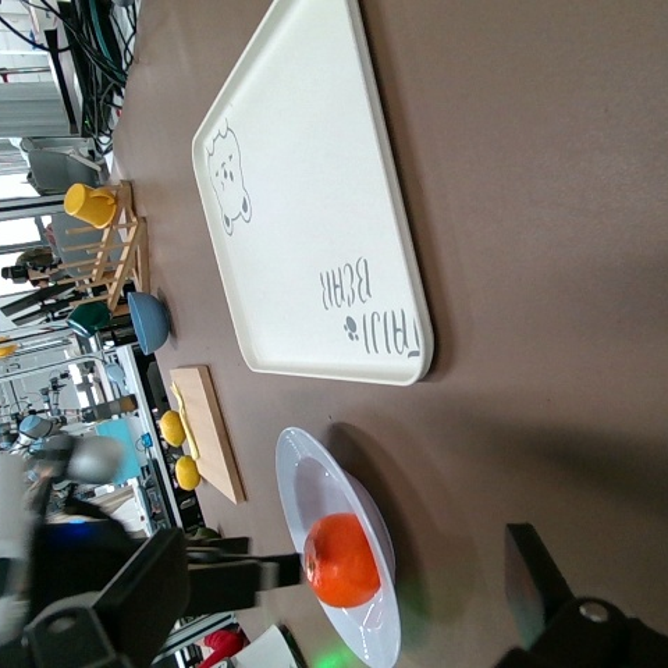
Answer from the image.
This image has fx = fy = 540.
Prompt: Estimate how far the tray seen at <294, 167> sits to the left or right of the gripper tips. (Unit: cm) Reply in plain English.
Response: The lateral move that lines the hand up with the tray seen at <294, 167> is 6 cm to the left.

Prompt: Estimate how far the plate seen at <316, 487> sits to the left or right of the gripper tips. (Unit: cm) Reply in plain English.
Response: The lateral move that lines the hand up with the plate seen at <316, 487> is 5 cm to the left.

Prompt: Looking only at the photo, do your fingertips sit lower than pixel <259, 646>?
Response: No.

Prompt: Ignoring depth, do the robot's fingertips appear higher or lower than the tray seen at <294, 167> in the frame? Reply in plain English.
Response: The robot's fingertips are lower in the frame.

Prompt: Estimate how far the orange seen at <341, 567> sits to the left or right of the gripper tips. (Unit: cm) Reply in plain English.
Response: The lateral move that lines the hand up with the orange seen at <341, 567> is 2 cm to the left.

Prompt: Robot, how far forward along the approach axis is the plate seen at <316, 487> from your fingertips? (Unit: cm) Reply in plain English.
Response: The forward offset of the plate seen at <316, 487> from the gripper's fingertips along the tool axis is 35 cm.

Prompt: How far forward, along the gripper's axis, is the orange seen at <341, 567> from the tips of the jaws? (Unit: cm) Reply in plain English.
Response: Along the tool axis, the orange seen at <341, 567> sits beyond the tool tip by 25 cm.

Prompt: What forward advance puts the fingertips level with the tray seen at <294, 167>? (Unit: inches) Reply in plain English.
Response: Moving straight along its axis, the tool tip reaches the level of the tray seen at <294, 167> after 11 in.

